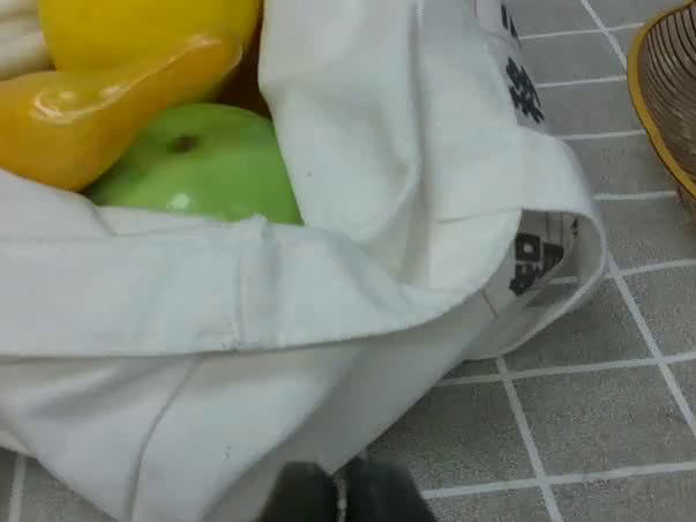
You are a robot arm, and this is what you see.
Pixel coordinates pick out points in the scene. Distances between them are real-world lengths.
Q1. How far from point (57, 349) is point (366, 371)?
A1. Roughly 2.8 inches in a straight line.

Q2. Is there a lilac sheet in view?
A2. No

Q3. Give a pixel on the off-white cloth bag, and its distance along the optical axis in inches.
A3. (174, 312), 8.7 inches

